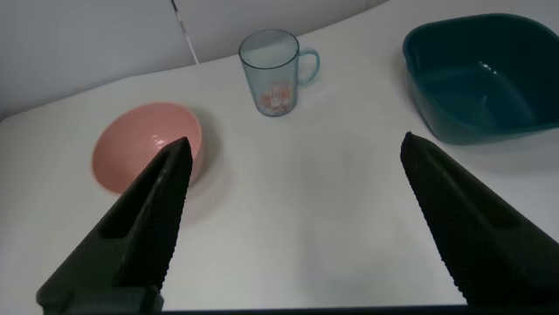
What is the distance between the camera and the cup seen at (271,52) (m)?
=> 0.431m
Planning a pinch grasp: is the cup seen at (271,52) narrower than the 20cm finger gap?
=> yes
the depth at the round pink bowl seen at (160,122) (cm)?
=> 42.3cm
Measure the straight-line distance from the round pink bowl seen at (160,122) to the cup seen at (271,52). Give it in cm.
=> 19.8cm
